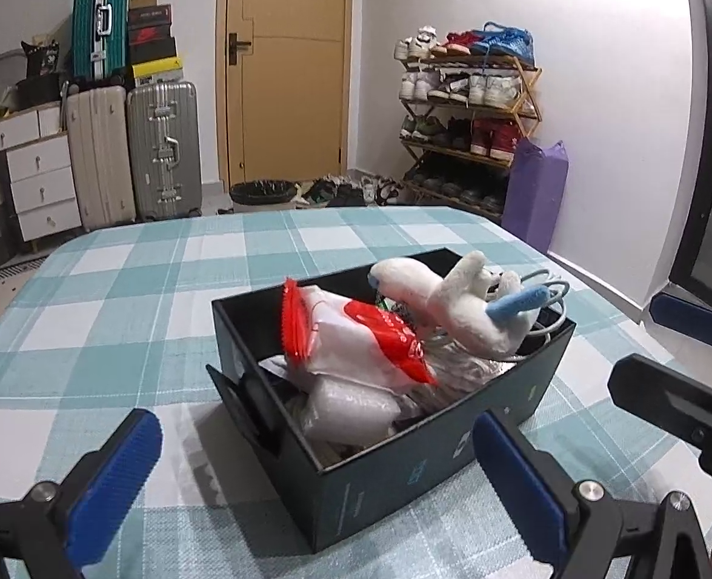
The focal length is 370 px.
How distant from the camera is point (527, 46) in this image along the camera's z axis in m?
1.171

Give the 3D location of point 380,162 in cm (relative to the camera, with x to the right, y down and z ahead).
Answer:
(18.5, -88.4, 250.0)

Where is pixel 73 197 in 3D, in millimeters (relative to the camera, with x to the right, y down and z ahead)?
(-1391, -481, 1419)

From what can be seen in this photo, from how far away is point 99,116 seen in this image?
1.312 m

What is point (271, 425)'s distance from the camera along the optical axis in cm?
14.4

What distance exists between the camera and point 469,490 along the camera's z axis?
0.588ft

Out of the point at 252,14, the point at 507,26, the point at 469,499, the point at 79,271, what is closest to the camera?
the point at 469,499

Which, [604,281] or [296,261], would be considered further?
[604,281]

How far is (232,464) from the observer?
0.592 ft

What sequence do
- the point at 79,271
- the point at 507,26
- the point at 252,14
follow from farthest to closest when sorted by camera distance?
the point at 252,14
the point at 507,26
the point at 79,271

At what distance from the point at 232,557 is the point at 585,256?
1.581 meters

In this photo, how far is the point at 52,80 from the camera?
1170 millimetres

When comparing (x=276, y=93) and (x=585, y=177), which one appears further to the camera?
(x=276, y=93)

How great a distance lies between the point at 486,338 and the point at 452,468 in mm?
77

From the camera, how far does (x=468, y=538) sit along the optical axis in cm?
15.3

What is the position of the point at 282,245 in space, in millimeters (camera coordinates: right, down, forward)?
(-90, -55, 450)

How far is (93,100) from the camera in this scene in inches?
49.49

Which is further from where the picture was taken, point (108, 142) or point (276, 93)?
point (276, 93)

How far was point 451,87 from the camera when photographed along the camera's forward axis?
54.65 inches

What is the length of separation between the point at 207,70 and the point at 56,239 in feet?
4.481

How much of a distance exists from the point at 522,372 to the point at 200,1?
2544 millimetres

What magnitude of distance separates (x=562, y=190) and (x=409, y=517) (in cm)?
148.9

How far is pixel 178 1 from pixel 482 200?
2.111m
